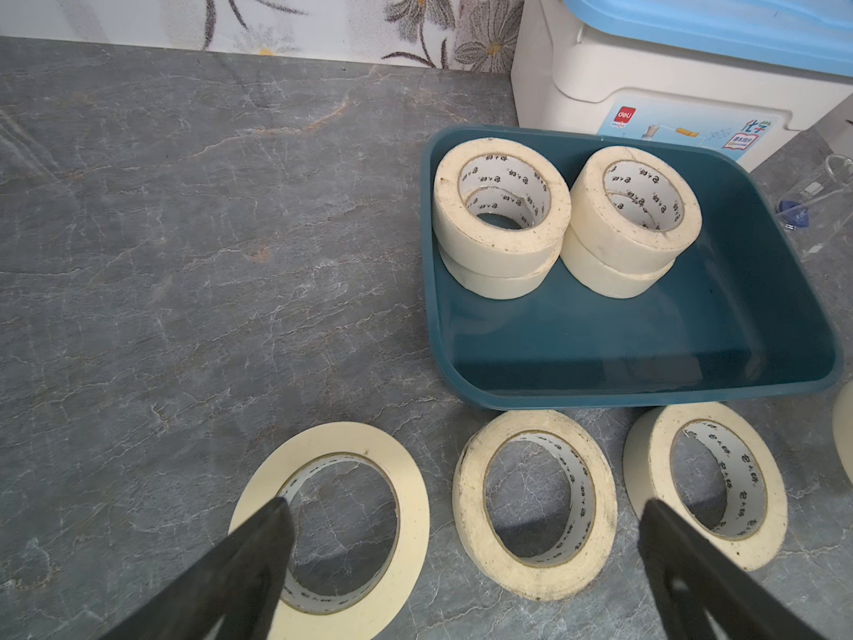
> The dark teal storage box at pixel (728, 332): which way does the roll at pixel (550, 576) have to move to get there, right or left?
Right
> How should the gripper move sideways to get away from the white bin at pixel (732, 74): to the left or to the right?
Left
> In the camera image, is the roll up or down from the dark teal storage box at pixel (728, 332)?
Down
> Is it true that advancing the gripper 60 cm would make its fingertips overshoot the white bin at pixel (732, 74)?
Yes
> Say whether the white bin at pixel (732, 74) appears up or down from the dark teal storage box at pixel (728, 332) in the image.
Up
> The roll stays put while the dark teal storage box at pixel (728, 332) is moved to it. Is that move closer to the camera or farther from the camera?
Closer
